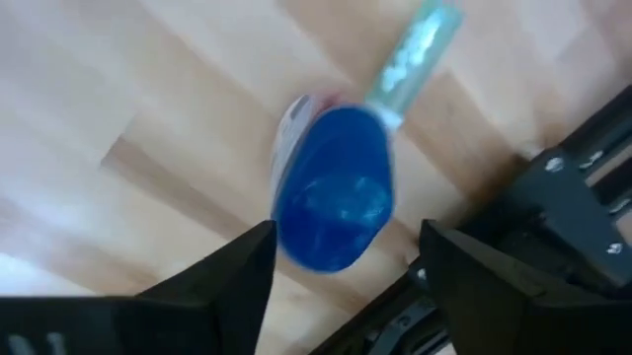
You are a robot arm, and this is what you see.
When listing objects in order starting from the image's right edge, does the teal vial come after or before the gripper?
before
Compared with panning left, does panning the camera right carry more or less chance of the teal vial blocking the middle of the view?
more
